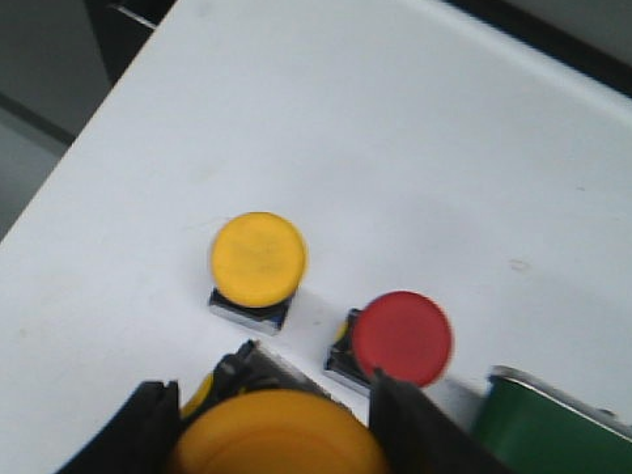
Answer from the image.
If the yellow button near 258,254 were picked up and set down at the red button near 403,338, it would have traveled across the image to the right.
Vertical direction of the yellow button near 258,254 from the red button near 403,338 in the frame: up
